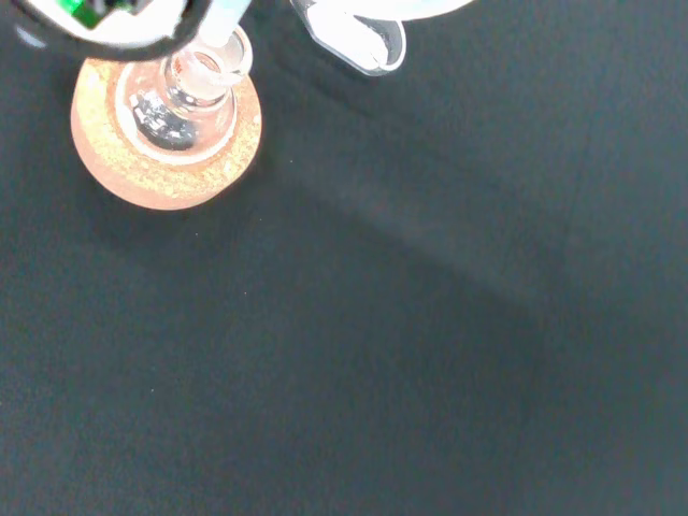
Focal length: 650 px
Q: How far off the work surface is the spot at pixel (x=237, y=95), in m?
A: 0.031m
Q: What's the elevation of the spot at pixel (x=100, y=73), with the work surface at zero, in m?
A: 0.027m
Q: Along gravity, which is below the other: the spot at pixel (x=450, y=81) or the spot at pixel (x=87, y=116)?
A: the spot at pixel (x=450, y=81)
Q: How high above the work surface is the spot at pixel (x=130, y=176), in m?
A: 0.028m
